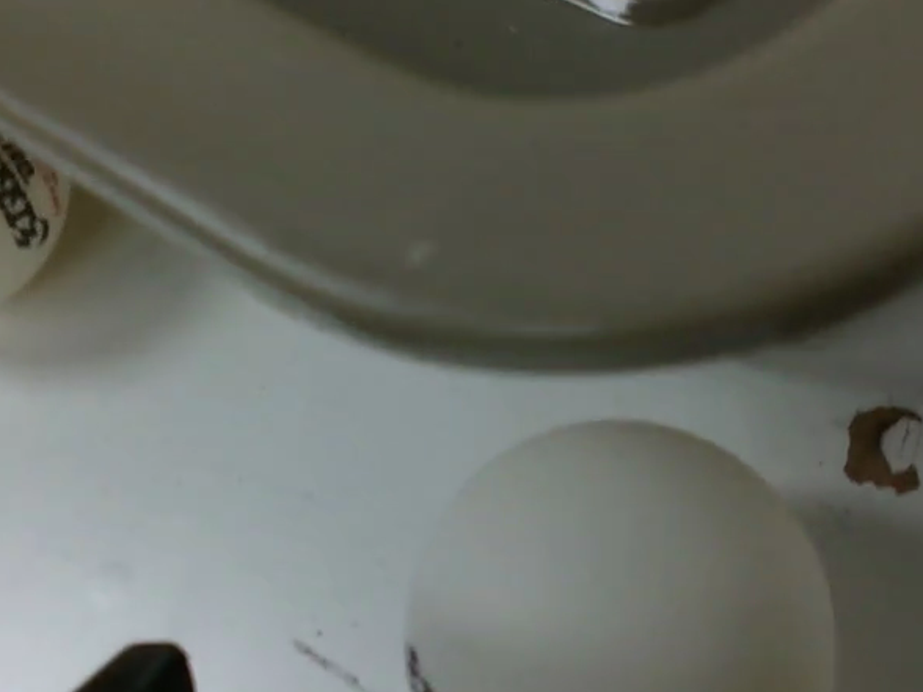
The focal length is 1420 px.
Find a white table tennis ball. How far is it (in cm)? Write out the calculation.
Pixel: (620, 609)
Edge pixels: (407, 639), (835, 639)
Size in the image = 835 - 407 = 428 px
Real size ≈ 3.8 cm
Depth = focal length · real size / size in the image = 1420 · 3.8 / 428 = 12.6 cm
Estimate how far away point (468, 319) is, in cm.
7.1
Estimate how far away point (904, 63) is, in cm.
7.0
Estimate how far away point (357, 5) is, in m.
0.193
